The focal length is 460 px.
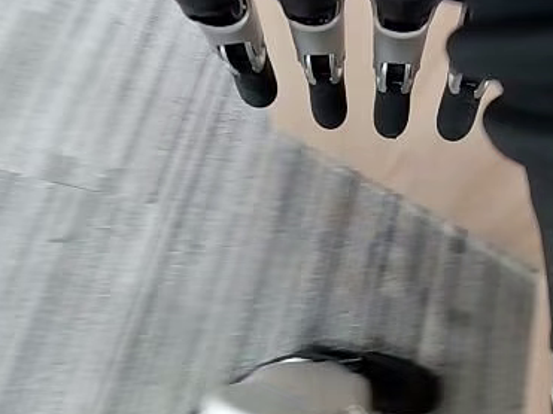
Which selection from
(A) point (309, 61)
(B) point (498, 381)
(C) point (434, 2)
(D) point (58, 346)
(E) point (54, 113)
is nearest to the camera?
(C) point (434, 2)

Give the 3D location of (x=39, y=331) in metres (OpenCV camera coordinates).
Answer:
(-0.299, 0.163, 0.661)

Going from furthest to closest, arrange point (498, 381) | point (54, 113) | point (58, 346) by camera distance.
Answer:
1. point (54, 113)
2. point (58, 346)
3. point (498, 381)

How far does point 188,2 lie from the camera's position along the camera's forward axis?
0.113m

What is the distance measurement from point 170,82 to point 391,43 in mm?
689

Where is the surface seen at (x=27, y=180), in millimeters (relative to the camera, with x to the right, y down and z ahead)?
(-344, -34, 747)

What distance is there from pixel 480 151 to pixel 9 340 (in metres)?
0.619

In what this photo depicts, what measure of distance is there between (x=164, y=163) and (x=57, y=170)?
0.483 feet

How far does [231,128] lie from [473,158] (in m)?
0.362

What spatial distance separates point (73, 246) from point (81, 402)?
20.9 cm

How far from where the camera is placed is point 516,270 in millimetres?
589

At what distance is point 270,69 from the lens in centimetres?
17.9

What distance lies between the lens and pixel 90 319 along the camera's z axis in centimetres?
66.2

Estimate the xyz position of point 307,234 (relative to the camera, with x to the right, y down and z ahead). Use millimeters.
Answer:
(43, 37, 638)

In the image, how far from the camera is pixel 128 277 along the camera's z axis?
68.3 centimetres

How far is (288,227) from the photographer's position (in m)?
0.643

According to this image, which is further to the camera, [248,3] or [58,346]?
[58,346]

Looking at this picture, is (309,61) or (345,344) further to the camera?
(345,344)

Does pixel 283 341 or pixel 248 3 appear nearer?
pixel 248 3

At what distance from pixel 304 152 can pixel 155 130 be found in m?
0.239

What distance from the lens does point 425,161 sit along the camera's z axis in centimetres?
50.9

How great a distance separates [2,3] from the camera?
2.891 ft

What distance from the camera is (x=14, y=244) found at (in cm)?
71.0
